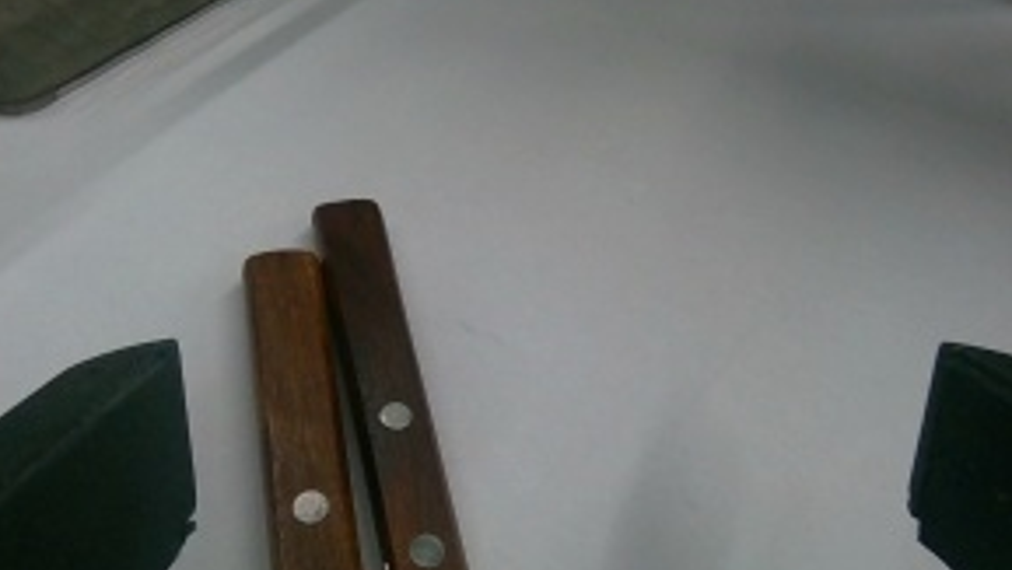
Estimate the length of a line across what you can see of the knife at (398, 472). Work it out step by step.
Actual size ≈ 1.3 cm
Endpoints: (369, 479), (440, 463)
Apparent size = √((440 − 369)² + (479 − 463)²) = 73 px
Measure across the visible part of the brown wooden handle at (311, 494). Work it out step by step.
Actual size ≈ 1.3 cm
Endpoints: (268, 500), (348, 490)
Apparent size = √((348 − 268)² + (500 − 490)²) = 81 px
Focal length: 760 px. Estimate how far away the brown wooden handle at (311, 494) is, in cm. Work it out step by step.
Depth = focal length × actual size ÷ apparent size = 760 × 1.3 ÷ 81 = 12.2 cm
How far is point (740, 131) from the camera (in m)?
0.235
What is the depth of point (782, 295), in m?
0.189
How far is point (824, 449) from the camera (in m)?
0.160
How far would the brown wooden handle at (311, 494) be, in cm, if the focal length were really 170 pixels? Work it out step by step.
Depth = focal length × actual size ÷ apparent size = 170 × 1.3 ÷ 81 = 2.7 cm
